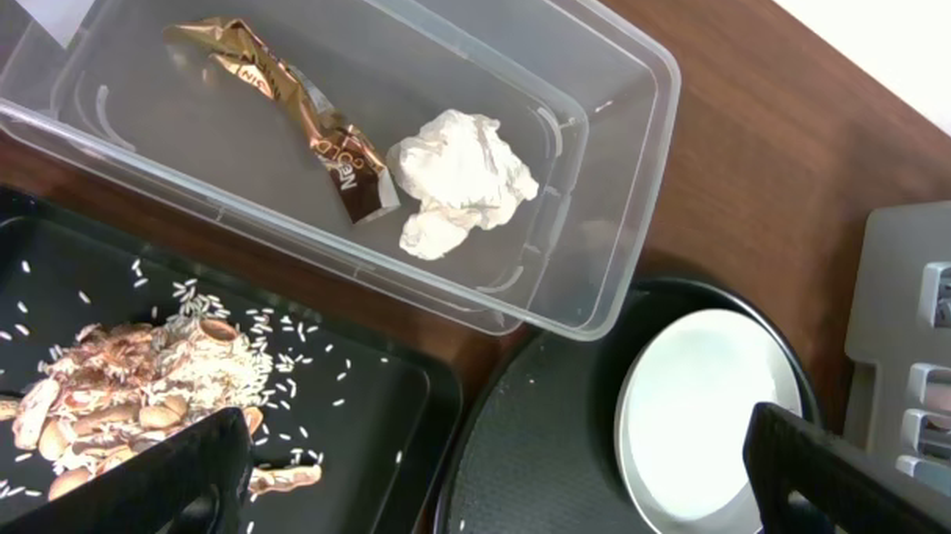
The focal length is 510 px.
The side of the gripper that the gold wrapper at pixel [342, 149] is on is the left.
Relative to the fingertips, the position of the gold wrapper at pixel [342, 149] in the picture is higher.
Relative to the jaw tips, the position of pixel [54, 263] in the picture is higher.
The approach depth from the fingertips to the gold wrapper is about 8.8 in.
